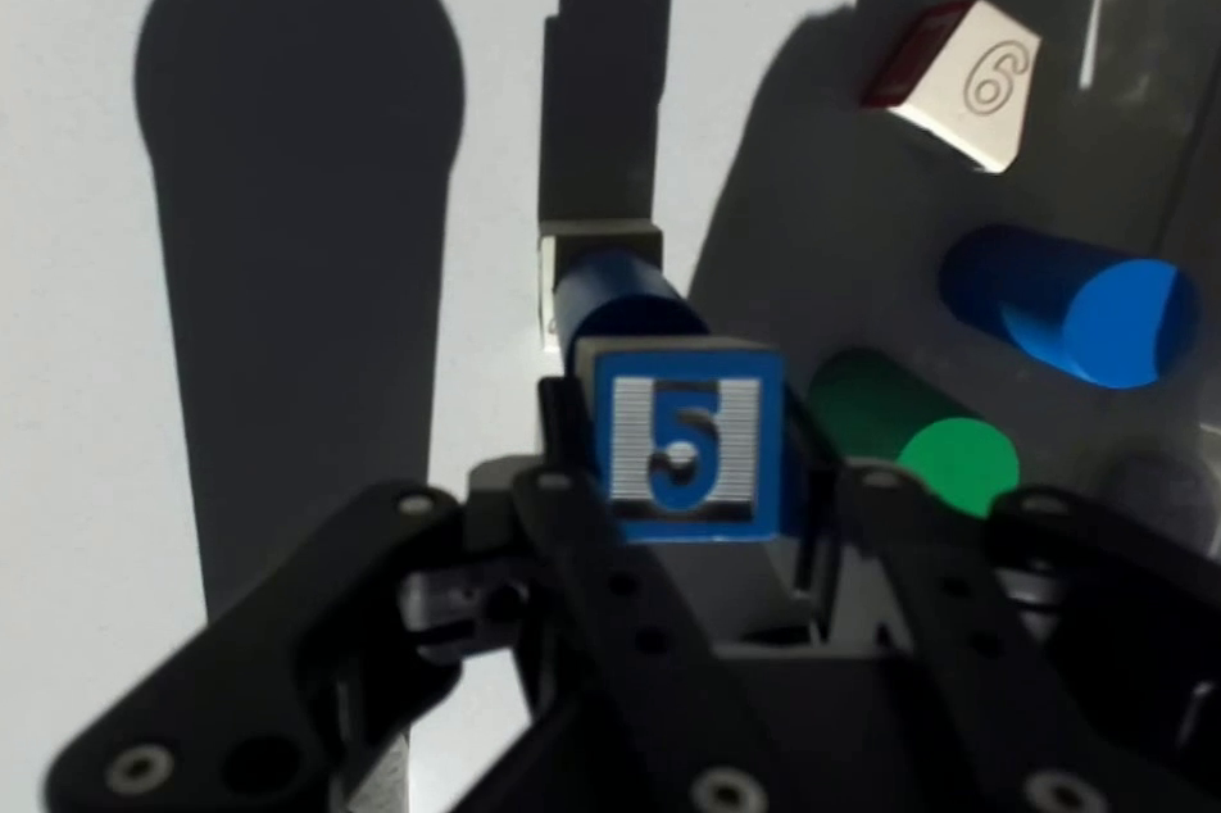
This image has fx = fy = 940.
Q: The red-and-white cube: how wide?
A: approx. 33 mm
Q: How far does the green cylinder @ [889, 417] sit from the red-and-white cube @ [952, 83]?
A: approx. 80 mm
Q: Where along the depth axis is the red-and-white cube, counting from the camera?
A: approx. 220 mm
